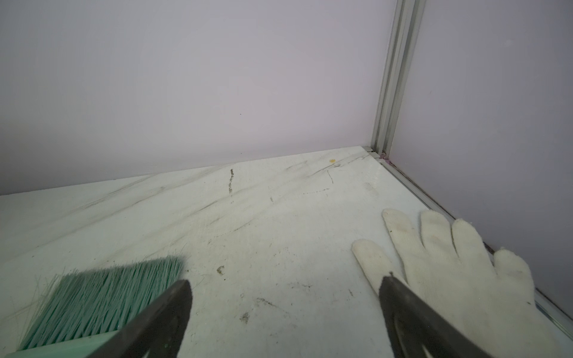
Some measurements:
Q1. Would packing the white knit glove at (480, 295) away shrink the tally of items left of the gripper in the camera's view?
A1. no

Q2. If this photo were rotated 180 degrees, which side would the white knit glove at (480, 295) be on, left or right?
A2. left

